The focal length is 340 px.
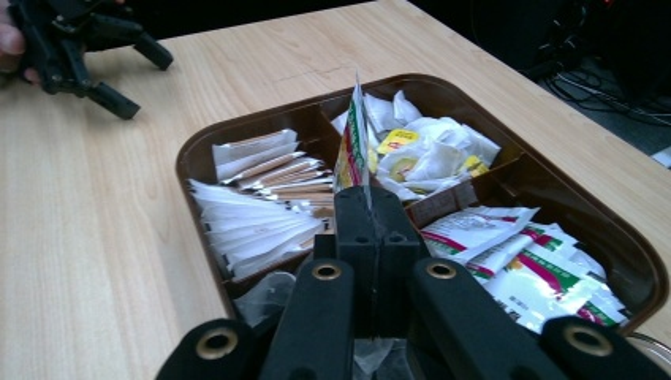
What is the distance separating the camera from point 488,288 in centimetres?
22.1

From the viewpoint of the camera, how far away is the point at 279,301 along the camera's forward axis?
187 millimetres

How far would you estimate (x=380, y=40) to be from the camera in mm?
498

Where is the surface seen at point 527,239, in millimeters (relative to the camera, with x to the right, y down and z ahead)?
(131, 33, 232)

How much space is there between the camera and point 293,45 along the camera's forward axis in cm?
47.2

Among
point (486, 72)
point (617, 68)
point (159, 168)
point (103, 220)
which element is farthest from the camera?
point (617, 68)

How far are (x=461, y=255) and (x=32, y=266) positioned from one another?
12.02 inches

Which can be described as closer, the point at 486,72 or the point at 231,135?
the point at 231,135

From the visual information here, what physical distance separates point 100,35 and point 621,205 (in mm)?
545

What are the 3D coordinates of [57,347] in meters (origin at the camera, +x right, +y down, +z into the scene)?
(-0.177, 0.100, 0.219)

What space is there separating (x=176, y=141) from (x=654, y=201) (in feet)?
1.555

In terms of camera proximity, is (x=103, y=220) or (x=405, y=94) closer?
(x=103, y=220)

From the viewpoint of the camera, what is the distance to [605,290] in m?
0.206

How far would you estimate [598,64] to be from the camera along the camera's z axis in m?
1.792

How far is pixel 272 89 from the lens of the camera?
0.405 meters

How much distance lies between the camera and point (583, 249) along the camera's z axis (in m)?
0.259

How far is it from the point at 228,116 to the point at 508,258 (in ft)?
0.973

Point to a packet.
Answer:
(353, 143)
